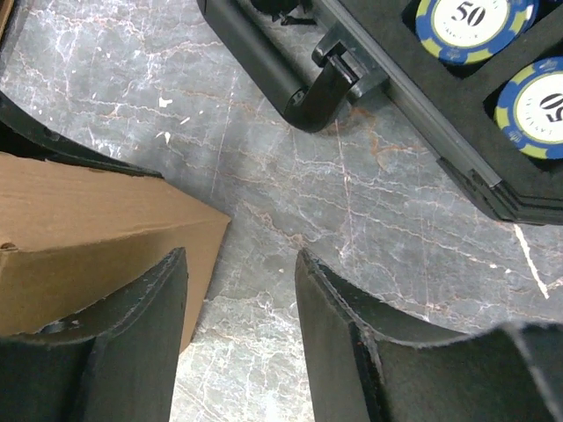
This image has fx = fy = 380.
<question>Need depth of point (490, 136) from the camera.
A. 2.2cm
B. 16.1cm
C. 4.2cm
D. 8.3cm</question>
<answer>B.</answer>
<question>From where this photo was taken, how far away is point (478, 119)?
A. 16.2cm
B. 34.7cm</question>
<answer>A.</answer>
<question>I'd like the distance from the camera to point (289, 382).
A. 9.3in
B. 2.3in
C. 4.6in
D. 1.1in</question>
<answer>A.</answer>
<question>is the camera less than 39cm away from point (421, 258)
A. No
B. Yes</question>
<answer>B.</answer>
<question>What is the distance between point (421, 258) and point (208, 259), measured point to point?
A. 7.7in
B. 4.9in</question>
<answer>B.</answer>
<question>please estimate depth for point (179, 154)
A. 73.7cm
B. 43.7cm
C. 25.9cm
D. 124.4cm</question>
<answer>C.</answer>
